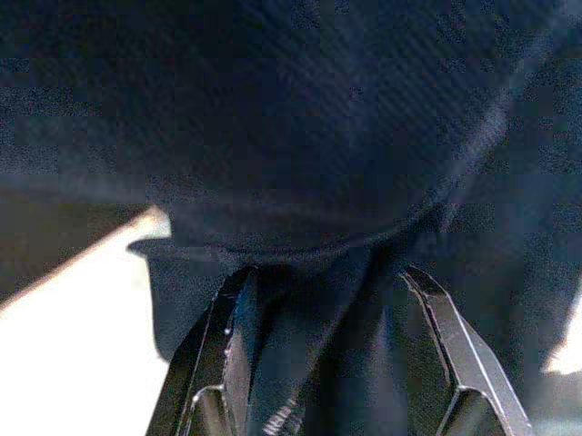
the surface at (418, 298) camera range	8.5 centimeters
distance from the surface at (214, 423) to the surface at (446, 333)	5.0 centimeters
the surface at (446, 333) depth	7.5 centimeters
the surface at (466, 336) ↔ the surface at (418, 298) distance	1.3 centimeters
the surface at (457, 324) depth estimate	7.7 centimeters
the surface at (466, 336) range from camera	7.4 centimeters
